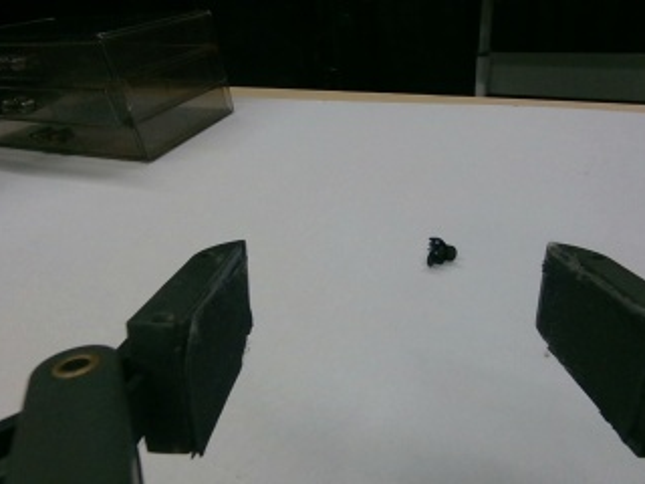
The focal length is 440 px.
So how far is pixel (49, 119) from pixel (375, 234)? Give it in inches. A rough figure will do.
about 14 in

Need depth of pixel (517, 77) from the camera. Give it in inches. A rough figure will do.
about 59 in

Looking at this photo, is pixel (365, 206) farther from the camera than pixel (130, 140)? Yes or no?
no

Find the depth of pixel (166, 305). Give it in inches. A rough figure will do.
about 3 in

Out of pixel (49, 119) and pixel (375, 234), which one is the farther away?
pixel (49, 119)

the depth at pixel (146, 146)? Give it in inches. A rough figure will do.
about 15 in

